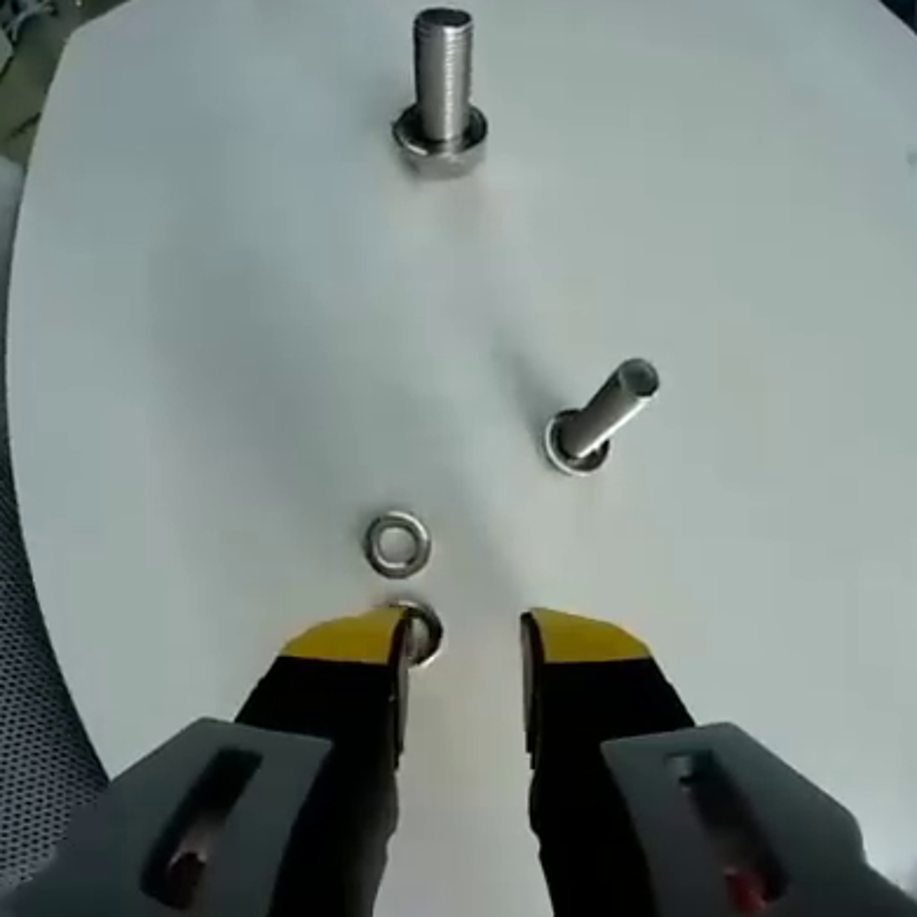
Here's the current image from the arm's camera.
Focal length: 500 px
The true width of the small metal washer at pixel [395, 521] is 1.9 centimetres.
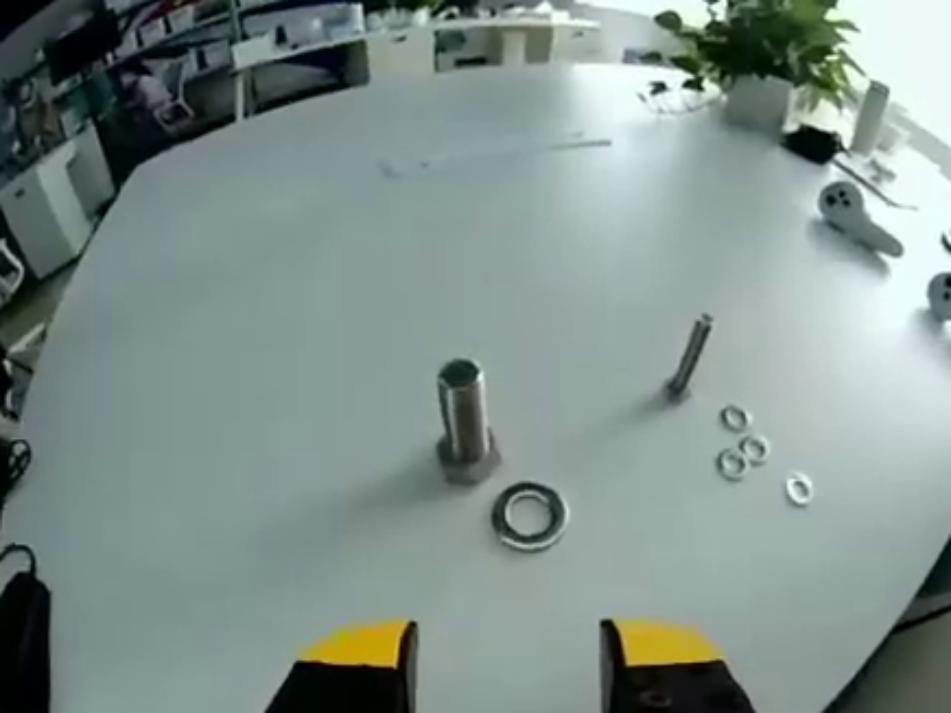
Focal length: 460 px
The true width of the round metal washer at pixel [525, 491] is 3.6 centimetres.
